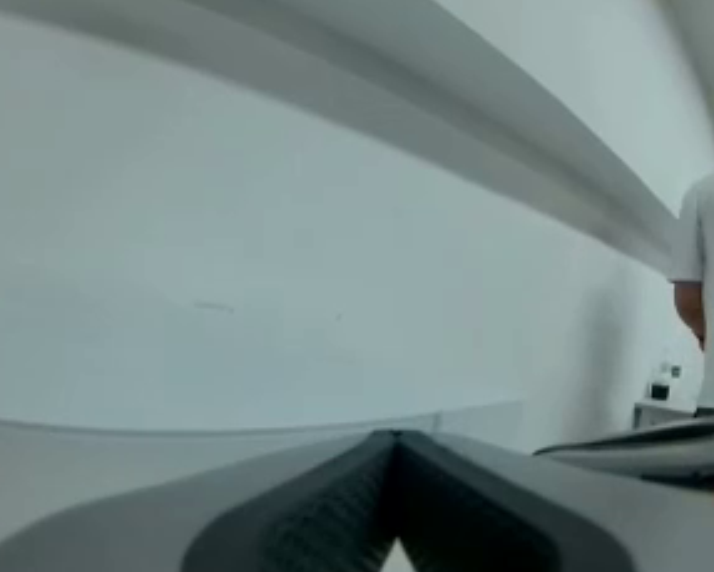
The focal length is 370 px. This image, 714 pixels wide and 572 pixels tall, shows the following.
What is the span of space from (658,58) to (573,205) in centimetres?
99.6

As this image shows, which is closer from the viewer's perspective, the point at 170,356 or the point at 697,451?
the point at 697,451

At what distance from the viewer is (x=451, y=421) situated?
224mm

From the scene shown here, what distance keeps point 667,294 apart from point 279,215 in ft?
6.516

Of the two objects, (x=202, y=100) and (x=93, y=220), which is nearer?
(x=93, y=220)

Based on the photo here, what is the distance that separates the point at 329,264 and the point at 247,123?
223 mm

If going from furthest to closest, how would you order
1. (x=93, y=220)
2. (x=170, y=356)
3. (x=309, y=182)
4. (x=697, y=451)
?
(x=309, y=182) > (x=170, y=356) > (x=93, y=220) > (x=697, y=451)

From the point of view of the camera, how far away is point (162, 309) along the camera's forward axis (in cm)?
41.8

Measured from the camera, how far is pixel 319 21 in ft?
1.619

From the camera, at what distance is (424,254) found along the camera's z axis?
627 millimetres

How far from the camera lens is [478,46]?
1.610 feet

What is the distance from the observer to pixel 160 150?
1.335 feet

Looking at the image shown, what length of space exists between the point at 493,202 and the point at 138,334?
664 millimetres

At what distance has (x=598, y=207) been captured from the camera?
3.359 feet

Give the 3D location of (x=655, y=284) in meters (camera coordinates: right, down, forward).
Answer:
(1.354, 0.021, 1.405)

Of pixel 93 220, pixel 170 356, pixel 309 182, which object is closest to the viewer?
pixel 93 220

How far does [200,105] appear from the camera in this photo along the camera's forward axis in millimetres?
427

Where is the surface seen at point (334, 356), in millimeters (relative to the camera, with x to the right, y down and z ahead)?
(-33, 102, 538)

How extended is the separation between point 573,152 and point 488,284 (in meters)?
0.423

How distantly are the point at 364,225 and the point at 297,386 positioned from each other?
25.3cm

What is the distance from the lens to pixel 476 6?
456 millimetres

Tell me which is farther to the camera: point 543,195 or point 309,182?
point 543,195

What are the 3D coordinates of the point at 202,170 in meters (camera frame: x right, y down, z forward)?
(-0.191, -0.138, 0.435)
